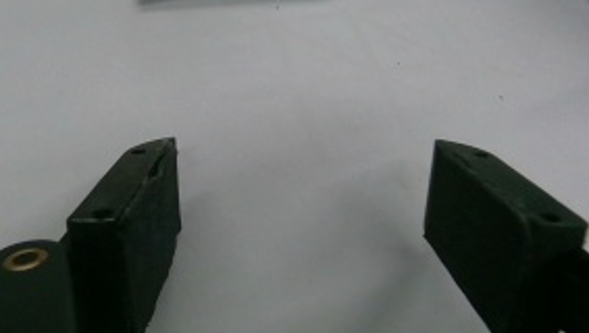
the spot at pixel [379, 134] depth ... 13.0 cm
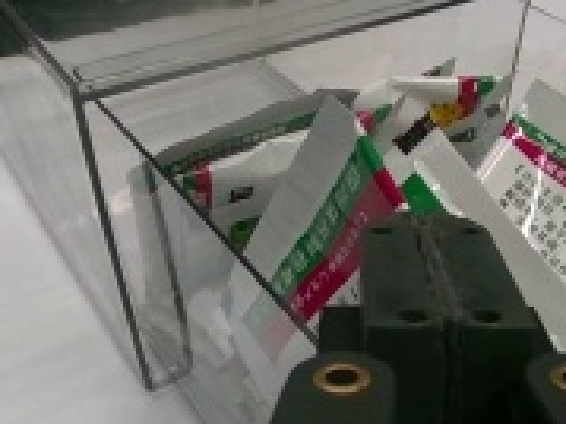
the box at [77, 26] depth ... 19.1 cm
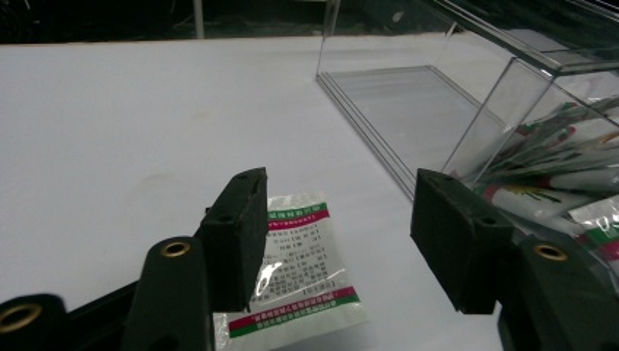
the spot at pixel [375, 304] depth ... 16.1 cm
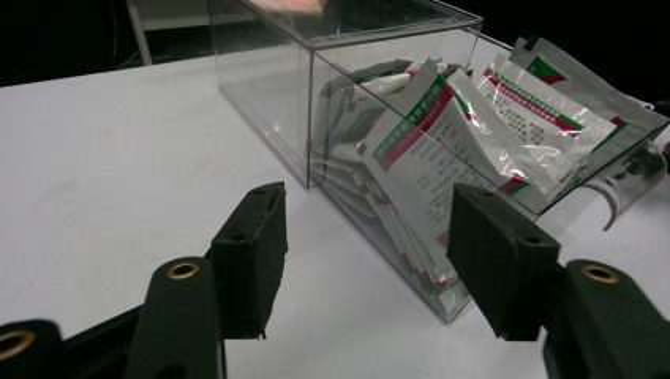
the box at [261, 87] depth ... 26.8 cm
